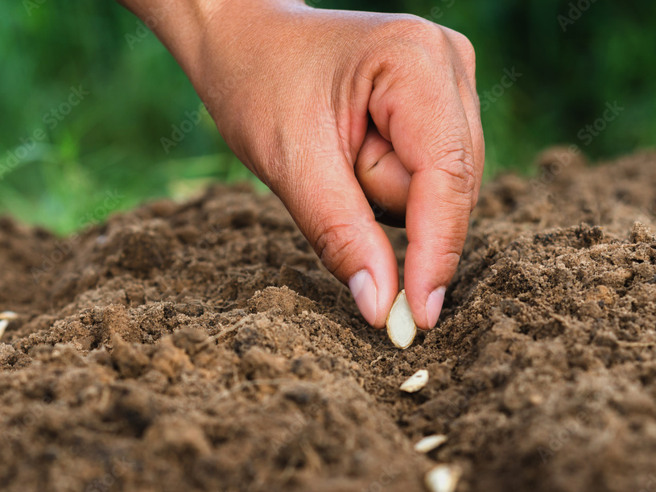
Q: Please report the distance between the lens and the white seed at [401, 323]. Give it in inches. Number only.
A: 10.4
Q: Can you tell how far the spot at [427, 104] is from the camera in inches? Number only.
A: 10.6
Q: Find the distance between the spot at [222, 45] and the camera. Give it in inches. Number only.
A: 11.8
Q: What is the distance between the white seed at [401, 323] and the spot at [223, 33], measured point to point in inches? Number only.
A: 4.4
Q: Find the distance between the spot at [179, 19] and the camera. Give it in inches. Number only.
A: 12.4
